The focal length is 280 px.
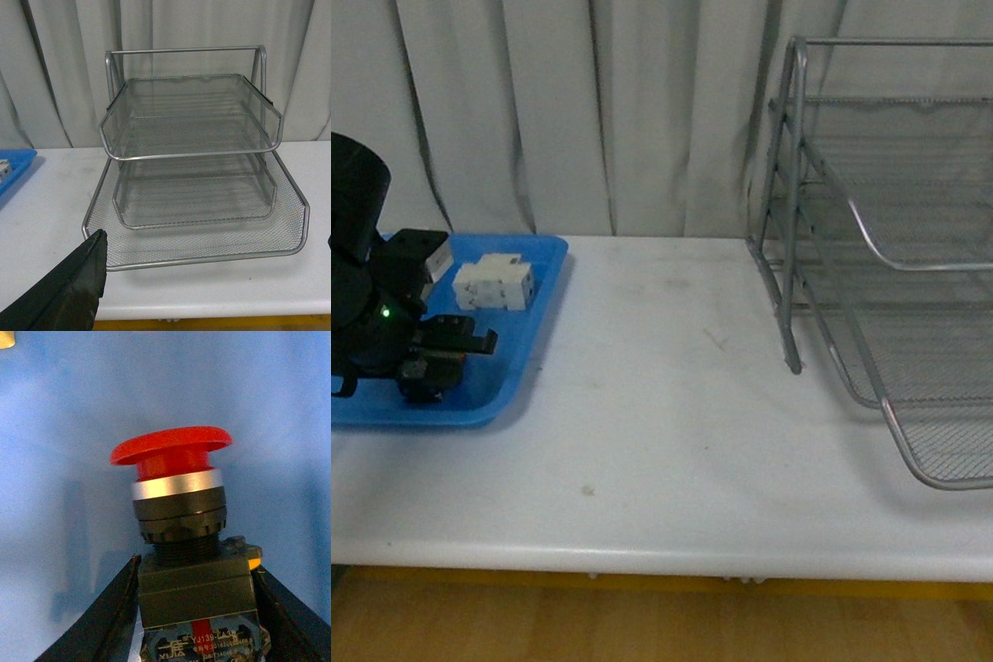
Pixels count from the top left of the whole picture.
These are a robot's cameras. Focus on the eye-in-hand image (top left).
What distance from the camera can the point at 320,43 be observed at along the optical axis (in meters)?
0.58

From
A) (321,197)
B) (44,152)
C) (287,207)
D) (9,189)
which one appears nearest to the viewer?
(287,207)

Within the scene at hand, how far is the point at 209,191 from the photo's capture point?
1.870 ft

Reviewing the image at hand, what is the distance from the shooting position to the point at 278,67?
63.1 centimetres

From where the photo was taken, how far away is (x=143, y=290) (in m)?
0.39

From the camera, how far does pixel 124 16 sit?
0.58m

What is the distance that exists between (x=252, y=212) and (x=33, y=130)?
606 millimetres

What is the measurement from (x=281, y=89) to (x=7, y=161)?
26.69 inches

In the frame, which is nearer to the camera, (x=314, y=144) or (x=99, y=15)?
(x=99, y=15)

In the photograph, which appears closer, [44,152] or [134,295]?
[134,295]

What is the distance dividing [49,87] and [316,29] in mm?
630

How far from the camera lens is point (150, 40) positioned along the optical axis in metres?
0.62

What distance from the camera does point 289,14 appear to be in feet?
1.87

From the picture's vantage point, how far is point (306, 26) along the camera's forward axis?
0.58 meters

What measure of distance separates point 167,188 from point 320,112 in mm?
435

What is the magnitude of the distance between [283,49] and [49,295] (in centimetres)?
68.5

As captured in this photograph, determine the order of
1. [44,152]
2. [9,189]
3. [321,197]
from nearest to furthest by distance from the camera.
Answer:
1. [321,197]
2. [9,189]
3. [44,152]

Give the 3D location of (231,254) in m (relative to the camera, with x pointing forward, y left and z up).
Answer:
(0.301, -0.074, -0.099)

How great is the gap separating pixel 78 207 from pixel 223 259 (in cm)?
35.8

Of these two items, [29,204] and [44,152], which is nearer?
[29,204]

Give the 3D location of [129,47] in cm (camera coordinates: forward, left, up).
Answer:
(61.9, 8.0, 26.3)

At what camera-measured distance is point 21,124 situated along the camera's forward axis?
2.486 feet

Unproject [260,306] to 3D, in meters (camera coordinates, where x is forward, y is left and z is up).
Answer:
(0.347, -0.124, -0.185)
